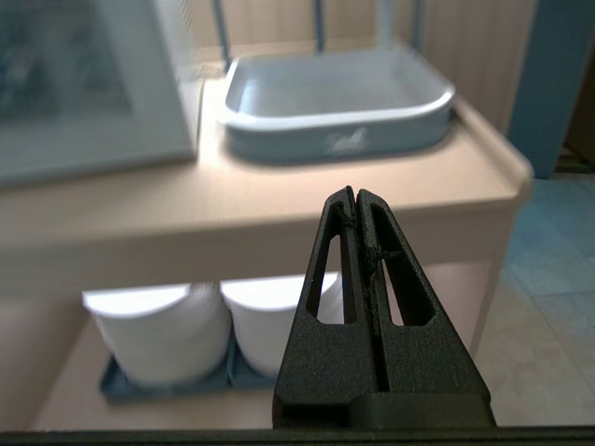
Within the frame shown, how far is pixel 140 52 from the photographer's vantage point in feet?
1.634

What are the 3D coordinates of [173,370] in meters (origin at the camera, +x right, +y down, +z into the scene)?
(-0.239, 0.286, 0.804)

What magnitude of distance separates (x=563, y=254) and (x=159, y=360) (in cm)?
155.0

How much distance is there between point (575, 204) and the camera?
1.774 metres

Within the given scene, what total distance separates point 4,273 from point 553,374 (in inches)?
55.30

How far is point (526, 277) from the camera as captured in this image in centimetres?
150.2

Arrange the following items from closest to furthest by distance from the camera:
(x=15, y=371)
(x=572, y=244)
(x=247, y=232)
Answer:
(x=247, y=232), (x=15, y=371), (x=572, y=244)

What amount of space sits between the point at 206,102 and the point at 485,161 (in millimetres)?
486

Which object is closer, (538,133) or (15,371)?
(15,371)

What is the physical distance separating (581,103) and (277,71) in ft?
6.575

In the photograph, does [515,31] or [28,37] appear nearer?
[28,37]

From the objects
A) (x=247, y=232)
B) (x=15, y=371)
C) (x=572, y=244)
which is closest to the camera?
(x=247, y=232)

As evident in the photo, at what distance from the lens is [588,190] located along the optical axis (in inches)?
72.38

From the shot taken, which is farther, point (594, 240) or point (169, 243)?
point (594, 240)

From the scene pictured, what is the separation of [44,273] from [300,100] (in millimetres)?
470

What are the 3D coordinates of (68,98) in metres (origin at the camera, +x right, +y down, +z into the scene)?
(-0.282, -0.154, 0.520)

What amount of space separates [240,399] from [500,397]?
0.807 m

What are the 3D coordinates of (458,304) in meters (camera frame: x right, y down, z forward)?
(0.269, 0.136, 0.664)

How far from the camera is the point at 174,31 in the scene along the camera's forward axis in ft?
1.822

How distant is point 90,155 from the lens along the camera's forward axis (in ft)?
1.846

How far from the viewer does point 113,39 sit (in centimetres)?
48.8

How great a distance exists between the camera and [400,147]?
54.9 centimetres

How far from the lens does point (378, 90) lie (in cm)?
74.7
